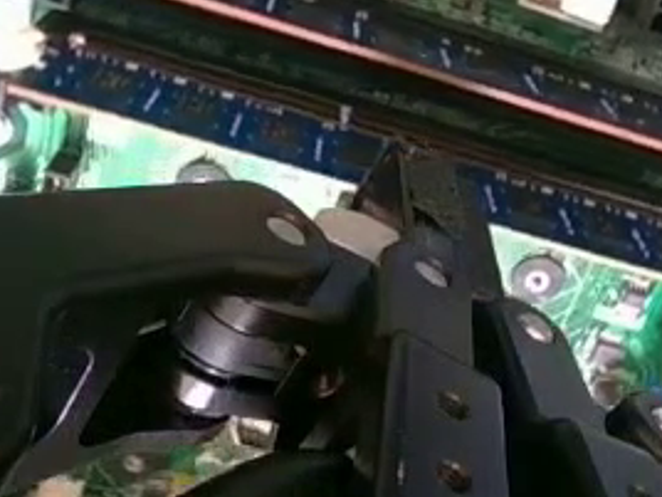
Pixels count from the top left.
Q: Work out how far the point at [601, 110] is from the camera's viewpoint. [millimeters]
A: 171 millimeters.
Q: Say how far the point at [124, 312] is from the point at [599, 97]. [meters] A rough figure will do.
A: 0.11 meters.
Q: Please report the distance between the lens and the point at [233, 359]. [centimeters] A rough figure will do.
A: 11 centimeters.
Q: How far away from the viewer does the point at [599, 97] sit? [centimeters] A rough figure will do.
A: 18 centimeters.
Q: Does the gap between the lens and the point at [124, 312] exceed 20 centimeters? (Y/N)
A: N.
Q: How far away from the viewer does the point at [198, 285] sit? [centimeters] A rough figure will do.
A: 9 centimeters.
